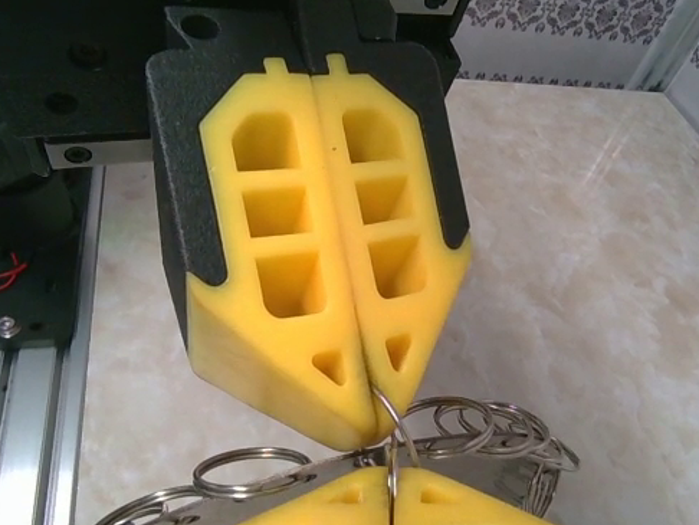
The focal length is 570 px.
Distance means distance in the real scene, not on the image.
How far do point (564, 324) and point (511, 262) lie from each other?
0.073 m

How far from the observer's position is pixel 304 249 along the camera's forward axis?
0.094 m

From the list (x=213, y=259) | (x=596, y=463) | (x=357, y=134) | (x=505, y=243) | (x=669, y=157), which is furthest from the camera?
(x=669, y=157)

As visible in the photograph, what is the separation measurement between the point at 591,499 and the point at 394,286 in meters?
0.338

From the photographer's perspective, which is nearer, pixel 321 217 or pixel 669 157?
pixel 321 217

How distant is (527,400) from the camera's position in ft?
1.341

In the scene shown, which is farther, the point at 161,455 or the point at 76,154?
the point at 161,455

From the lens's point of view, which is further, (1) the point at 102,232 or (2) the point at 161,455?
(1) the point at 102,232

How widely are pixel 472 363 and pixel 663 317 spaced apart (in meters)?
0.202

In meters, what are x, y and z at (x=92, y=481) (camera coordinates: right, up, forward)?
(-0.146, -0.125, 0.328)

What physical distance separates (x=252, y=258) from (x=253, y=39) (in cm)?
3.8

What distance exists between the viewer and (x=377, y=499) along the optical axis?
7.7cm

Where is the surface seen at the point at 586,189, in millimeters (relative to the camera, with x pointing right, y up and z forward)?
(255, 79, 594)

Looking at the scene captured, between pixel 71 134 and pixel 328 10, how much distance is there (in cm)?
6.1

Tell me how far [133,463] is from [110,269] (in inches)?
5.91

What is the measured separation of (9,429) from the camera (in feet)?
1.116

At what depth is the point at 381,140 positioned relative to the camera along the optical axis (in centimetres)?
10.8

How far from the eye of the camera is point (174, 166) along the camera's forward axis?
8.8 cm

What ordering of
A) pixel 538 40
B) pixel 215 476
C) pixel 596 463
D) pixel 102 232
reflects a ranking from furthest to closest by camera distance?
pixel 538 40 → pixel 102 232 → pixel 596 463 → pixel 215 476

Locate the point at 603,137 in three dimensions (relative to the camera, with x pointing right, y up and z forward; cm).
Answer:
(30.7, 15.1, 66.7)

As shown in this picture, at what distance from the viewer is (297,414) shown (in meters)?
0.097

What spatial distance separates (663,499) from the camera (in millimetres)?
373

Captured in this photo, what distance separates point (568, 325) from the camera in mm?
463
